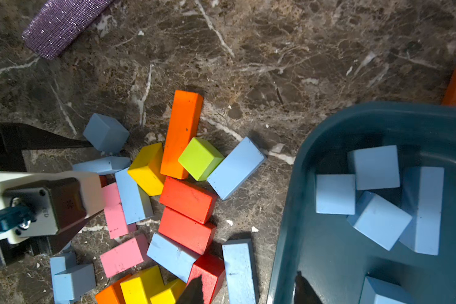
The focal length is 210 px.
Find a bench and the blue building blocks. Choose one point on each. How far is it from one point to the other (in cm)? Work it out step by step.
Bench: at (303, 44), depth ≈ 20.4 cm
Blue building blocks: at (378, 218), depth ≈ 15.8 cm
Difference across the image ≈ 15.8 cm
Depth difference = 20.4 - 15.8 = 4.6 cm
Straight-line distance = √(difference across the image² + depth difference²) = √(15.8² + 4.6²) = 16.5 cm
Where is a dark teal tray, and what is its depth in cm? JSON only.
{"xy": [430, 113], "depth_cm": 12.2}
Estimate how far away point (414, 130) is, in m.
0.149
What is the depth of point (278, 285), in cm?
14.7
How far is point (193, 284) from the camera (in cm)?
8.5
